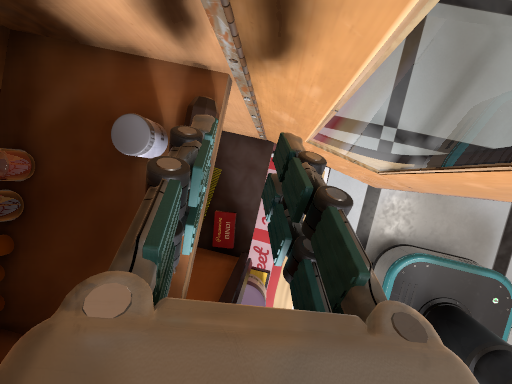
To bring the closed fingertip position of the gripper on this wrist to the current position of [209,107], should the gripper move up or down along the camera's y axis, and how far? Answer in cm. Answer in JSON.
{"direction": "up", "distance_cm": 6.0}

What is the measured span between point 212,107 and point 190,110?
18 mm

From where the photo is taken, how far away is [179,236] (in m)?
0.106

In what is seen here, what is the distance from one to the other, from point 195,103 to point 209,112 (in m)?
0.013

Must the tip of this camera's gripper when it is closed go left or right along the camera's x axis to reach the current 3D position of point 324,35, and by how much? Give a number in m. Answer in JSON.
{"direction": "right", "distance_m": 0.040}

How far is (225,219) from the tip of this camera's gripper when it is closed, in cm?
48.0

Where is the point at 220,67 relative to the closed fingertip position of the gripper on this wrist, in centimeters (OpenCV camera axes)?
(-2.2, -9.6, 7.3)

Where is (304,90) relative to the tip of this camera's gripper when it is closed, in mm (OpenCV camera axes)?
(45, -70, 55)

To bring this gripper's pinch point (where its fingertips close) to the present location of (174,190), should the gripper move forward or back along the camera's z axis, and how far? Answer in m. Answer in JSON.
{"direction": "back", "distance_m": 0.066}

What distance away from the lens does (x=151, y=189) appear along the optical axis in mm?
87

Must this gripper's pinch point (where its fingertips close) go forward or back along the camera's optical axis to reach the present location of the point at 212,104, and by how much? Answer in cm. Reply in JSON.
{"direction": "forward", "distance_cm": 6.8}

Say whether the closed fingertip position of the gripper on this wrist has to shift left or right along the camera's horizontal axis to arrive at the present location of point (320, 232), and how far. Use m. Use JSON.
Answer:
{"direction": "right", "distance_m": 0.032}

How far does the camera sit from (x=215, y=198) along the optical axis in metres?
0.633

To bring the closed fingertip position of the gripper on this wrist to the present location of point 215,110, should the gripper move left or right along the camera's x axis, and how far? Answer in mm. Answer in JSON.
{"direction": "left", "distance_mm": 25}

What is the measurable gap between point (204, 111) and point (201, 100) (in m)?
0.010

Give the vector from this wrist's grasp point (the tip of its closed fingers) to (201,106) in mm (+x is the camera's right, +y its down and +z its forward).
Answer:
(-36, -60, 63)

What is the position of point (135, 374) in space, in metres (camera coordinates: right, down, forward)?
(-0.017, 0.026, 0.038)

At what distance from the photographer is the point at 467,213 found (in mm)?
1119

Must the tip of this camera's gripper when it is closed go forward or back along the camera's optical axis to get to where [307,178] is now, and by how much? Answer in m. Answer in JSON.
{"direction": "back", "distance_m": 0.037}

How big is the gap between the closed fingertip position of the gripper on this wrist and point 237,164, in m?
0.480
